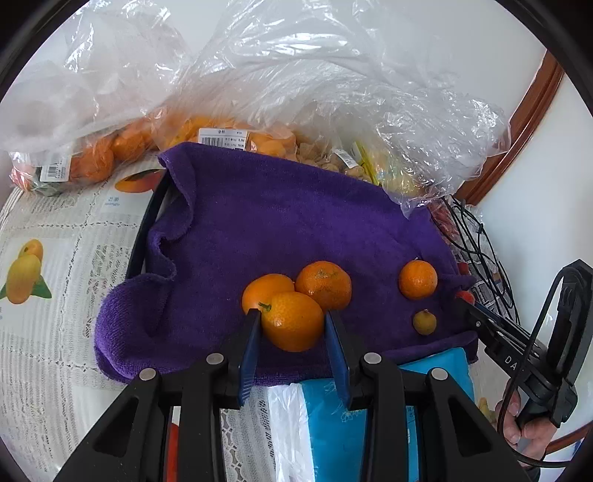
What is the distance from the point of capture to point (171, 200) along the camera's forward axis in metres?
0.171

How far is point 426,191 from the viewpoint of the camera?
0.204 m

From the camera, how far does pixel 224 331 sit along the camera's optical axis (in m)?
0.143

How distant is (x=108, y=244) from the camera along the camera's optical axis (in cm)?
14.2

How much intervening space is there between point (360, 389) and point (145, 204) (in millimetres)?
218

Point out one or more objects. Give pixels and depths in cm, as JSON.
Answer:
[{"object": "small yellowish fruit", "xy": [424, 323], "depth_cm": 19.2}, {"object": "purple towel", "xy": [282, 223], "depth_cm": 21.9}, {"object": "orange", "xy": [293, 323], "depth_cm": 10.5}]

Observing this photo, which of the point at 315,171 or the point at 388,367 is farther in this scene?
the point at 315,171

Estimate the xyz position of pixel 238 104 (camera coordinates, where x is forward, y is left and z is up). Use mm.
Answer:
(180, 52, 148)

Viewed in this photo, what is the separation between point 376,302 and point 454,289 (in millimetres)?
120

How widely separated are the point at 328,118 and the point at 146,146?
211 millimetres

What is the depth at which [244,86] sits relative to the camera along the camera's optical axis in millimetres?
158

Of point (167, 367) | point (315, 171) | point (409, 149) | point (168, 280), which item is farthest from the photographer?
point (315, 171)

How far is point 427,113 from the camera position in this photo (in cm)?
15.1

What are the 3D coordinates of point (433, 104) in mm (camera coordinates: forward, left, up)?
(138, -124, 135)

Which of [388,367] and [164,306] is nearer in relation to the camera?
[388,367]

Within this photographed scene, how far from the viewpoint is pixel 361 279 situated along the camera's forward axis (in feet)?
0.701

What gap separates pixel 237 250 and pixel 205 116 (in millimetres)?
145

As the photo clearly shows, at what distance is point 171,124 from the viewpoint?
0.604 feet
